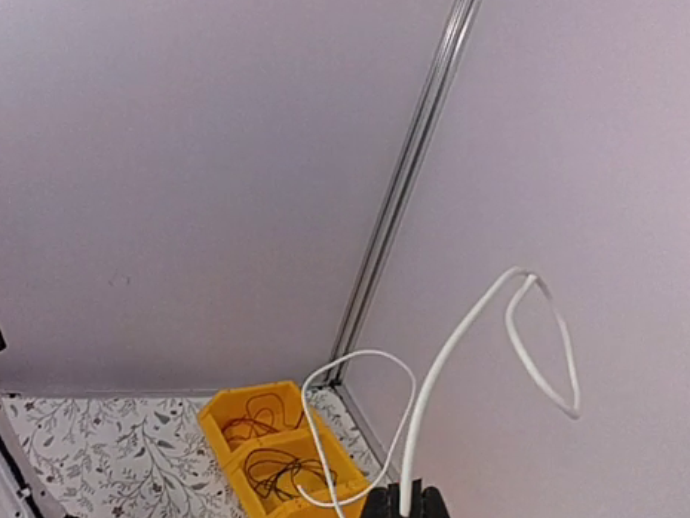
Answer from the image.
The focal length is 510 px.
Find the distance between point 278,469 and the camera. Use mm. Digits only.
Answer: 774
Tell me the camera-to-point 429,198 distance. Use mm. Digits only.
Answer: 835
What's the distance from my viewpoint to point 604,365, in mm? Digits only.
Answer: 524
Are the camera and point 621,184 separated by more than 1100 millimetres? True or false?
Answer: False
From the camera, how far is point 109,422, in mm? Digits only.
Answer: 759
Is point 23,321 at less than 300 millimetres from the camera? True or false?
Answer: False
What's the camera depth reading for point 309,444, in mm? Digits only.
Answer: 786
